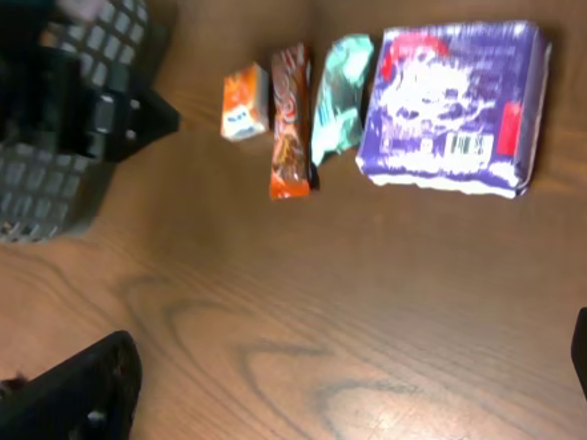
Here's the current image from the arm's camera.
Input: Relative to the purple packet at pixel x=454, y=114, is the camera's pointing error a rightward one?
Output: No.
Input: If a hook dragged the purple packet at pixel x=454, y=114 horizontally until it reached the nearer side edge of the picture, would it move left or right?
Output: Right.
